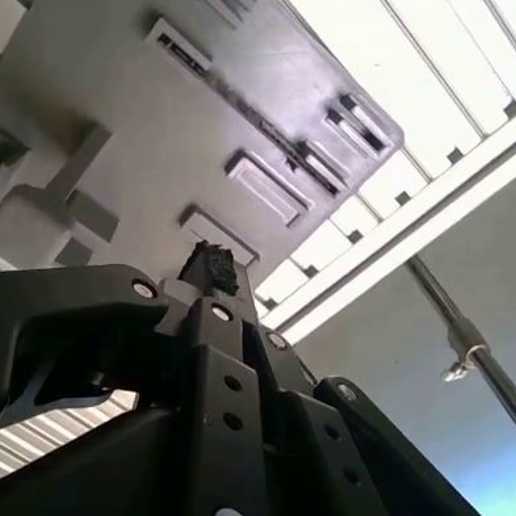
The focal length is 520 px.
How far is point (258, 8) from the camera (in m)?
0.280
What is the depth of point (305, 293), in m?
0.387
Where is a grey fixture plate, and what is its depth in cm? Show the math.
Location: (84, 62)
Edge pixels: (86, 192), (287, 9)
Size in the image = √((287 - 86)² + (192 - 9)²) = 272 px
True size ≈ 16.1 cm
Depth = focal length × true size / size in the image = 520 × 16.1 / 272 = 30.8 cm
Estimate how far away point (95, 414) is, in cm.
45.1
